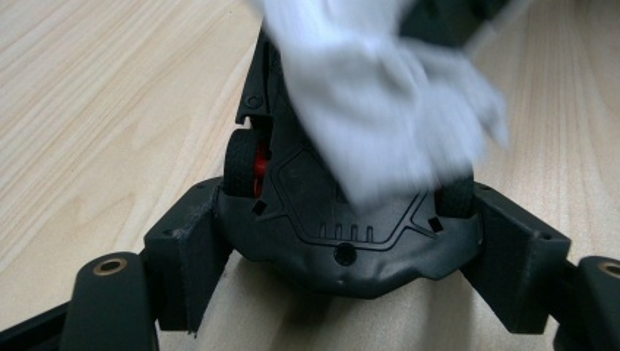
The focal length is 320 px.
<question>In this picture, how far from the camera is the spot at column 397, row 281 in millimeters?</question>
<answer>About 68 mm.</answer>
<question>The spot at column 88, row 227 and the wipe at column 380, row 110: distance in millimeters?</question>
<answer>Around 117 mm.</answer>
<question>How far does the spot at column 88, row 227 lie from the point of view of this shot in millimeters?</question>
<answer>I'd say 121 mm.</answer>
